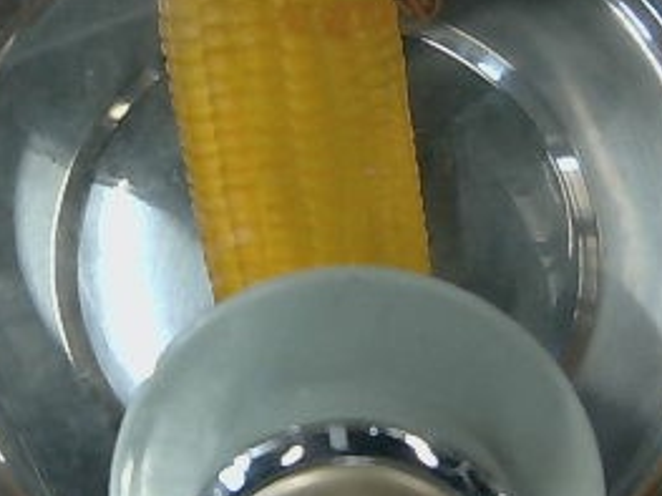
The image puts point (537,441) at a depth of seventeen centimetres.
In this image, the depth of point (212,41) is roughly twenty-three centimetres.
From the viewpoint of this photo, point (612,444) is thirty centimetres away.
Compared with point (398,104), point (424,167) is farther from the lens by five centimetres.
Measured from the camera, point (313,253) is twenty-three centimetres away.
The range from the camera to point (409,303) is seventeen centimetres.
